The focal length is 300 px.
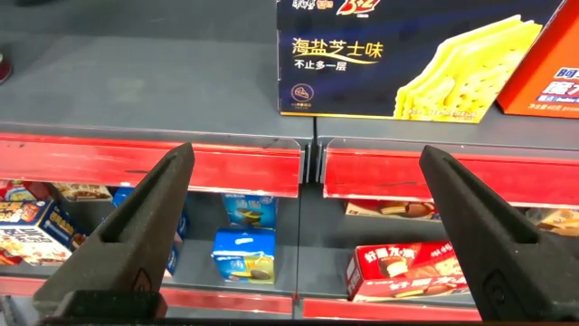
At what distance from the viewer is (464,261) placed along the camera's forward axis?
3.75 inches

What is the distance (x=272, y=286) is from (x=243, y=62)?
435 mm

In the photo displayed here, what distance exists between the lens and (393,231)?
0.63 meters

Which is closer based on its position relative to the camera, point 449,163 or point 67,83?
point 449,163

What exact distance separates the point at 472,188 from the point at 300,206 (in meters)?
0.58

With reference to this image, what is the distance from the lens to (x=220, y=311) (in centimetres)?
57.7

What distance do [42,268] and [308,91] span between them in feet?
2.13

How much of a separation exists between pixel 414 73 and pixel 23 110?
1.038ft

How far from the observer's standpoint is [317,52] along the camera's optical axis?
0.653ft

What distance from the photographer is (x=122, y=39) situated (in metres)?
0.32

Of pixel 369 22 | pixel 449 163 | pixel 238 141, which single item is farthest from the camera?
pixel 238 141

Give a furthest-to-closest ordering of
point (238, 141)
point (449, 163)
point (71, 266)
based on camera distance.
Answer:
point (238, 141), point (449, 163), point (71, 266)

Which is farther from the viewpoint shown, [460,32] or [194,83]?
[194,83]

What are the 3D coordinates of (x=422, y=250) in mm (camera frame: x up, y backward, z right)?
(-147, -494, 223)

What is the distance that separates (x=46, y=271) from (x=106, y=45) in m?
0.50

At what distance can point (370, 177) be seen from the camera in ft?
0.75

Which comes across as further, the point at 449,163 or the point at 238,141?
the point at 238,141

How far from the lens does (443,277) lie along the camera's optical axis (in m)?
0.48

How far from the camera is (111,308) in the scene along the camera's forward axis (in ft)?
0.20

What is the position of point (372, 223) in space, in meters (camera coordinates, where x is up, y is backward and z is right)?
(-0.131, -0.639, 0.180)

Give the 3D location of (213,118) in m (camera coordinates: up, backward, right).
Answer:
(0.037, -0.242, -0.061)

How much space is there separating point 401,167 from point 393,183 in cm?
1.4

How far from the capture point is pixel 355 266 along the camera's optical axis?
50.9 centimetres
